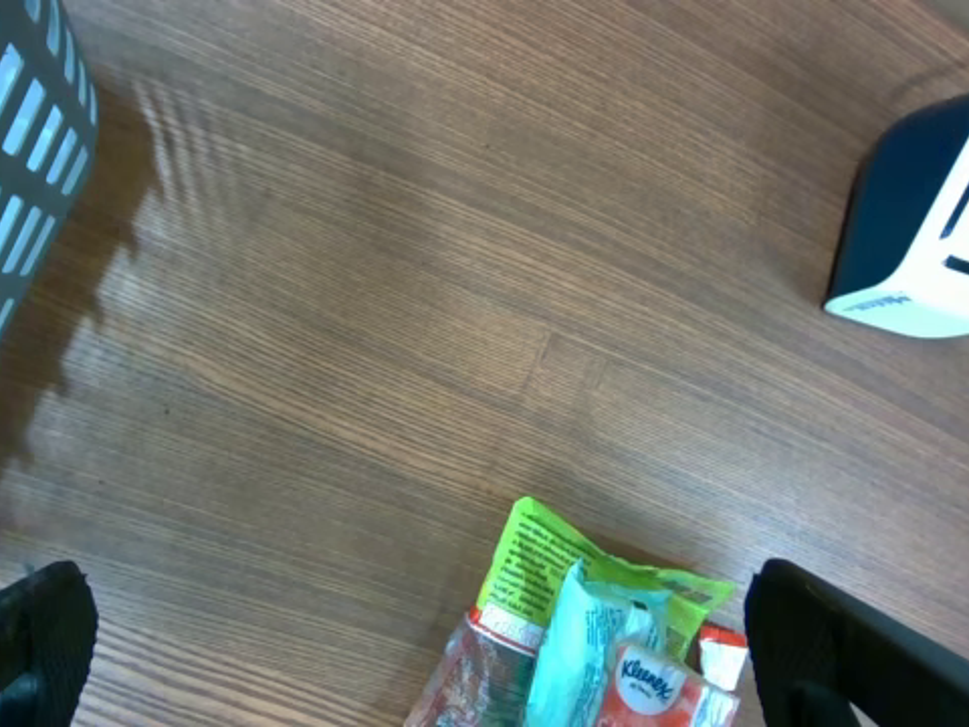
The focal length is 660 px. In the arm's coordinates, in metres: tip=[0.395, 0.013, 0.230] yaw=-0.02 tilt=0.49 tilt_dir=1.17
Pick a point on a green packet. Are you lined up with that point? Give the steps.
Green packet: at (540, 544)
Going straight down, the gripper lands at: (327, 427)
Error right in the image ~ 0.107 m
Error up in the image ~ -0.059 m
Image right, in the arm's axes = (cos(yaw), sin(yaw)) = (cos(-0.02), sin(-0.02)) = (1.000, -0.020)
Image up, in the arm's axes = (-sin(yaw), cos(yaw)) = (0.020, 1.000)
Move = error right * image right + error up * image up = 0.107 * (1.000, -0.020) + (-0.059) * (0.020, 1.000) = (0.106, -0.061) m
New position = tip + move = (0.395, 0.013) + (0.106, -0.061) = (0.501, -0.048) m
Length of the move = sqrt(0.106**2 + (-0.061)**2) = 0.122 m
Lined up (within 0.02 m)? 0.122 >= 0.02, so no
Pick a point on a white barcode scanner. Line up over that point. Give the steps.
White barcode scanner: at (949, 261)
Going straight down, the gripper lands at: (327, 427)
Error right in the image ~ 0.309 m
Error up in the image ~ 0.088 m
Image right, in the arm's axes = (cos(yaw), sin(yaw)) = (cos(-0.02), sin(-0.02)) = (1.000, -0.020)
Image up, in the arm's axes = (-sin(yaw), cos(yaw)) = (0.020, 1.000)
Move = error right * image right + error up * image up = 0.309 * (1.000, -0.020) + 0.088 * (0.020, 1.000) = (0.311, 0.082) m
New position = tip + move = (0.395, 0.013) + (0.311, 0.082) = (0.706, 0.095) m
Length of the move = sqrt(0.311**2 + 0.082**2) = 0.322 m
Lined up already (within 0.02 m)? 0.322 >= 0.02, so no
